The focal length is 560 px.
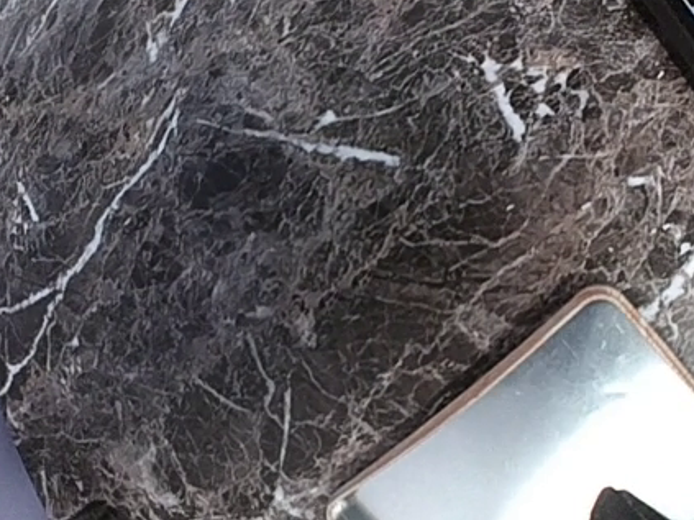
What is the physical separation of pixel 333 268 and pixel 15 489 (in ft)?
1.181

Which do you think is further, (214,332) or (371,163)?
(214,332)

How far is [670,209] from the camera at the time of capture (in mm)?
200

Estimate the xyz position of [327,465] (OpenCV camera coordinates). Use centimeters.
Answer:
(-1.0, 10.1, 26.6)

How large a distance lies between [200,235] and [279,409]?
3.91 inches

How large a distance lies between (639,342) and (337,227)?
0.142m

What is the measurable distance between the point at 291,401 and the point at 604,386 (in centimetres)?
14.8

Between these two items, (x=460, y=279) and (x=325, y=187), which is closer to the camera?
(x=460, y=279)

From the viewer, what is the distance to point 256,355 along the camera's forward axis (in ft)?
0.920

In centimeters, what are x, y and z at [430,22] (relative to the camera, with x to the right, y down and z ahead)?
(3.8, -10.7, 23.7)

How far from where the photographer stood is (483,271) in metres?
0.233

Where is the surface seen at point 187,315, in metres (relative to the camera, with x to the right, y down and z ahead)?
(-0.086, 0.031, 0.298)

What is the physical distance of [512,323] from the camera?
22.9 centimetres

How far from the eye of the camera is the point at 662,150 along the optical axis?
20.0cm

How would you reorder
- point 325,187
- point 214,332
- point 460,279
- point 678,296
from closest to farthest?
1. point 678,296
2. point 460,279
3. point 325,187
4. point 214,332

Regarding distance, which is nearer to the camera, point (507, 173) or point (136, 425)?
point (507, 173)

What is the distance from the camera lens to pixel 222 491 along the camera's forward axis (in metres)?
0.294

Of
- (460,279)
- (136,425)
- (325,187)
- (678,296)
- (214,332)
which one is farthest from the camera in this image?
(136,425)

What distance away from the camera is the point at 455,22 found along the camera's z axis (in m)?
0.233

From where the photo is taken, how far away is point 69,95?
337 mm

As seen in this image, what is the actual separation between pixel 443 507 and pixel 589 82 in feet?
0.648

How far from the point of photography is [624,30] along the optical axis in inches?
7.99

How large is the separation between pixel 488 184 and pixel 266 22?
14.2 cm
